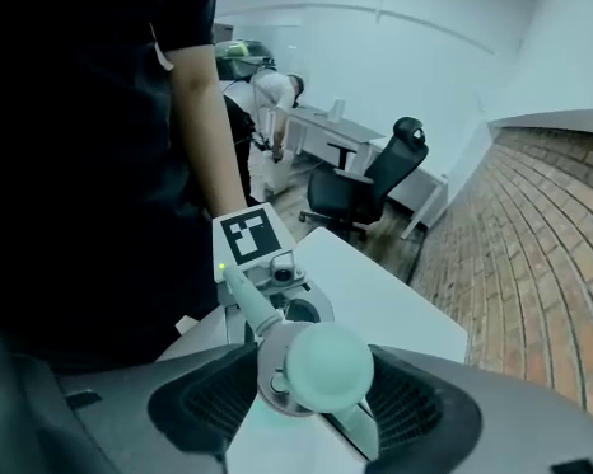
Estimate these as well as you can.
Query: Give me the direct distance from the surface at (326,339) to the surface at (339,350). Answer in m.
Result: 0.007
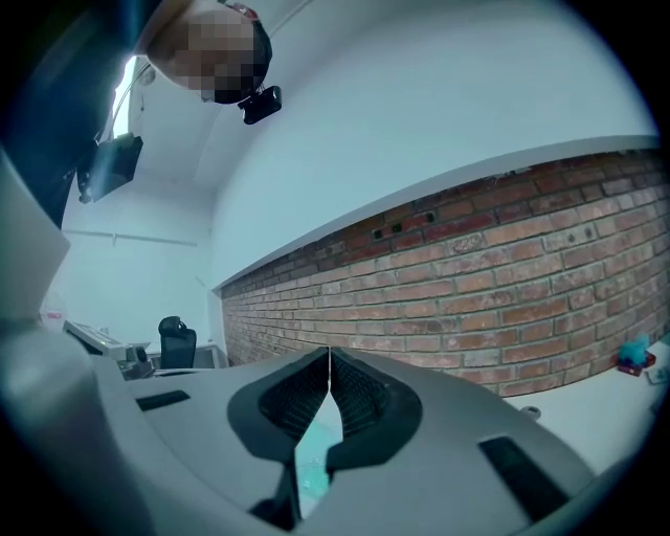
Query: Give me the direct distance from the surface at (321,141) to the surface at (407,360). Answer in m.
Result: 0.966
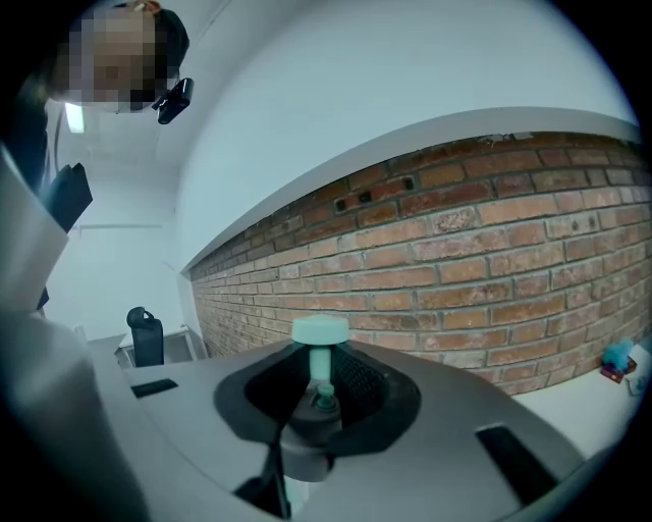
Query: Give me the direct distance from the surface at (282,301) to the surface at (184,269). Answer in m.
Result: 1.658
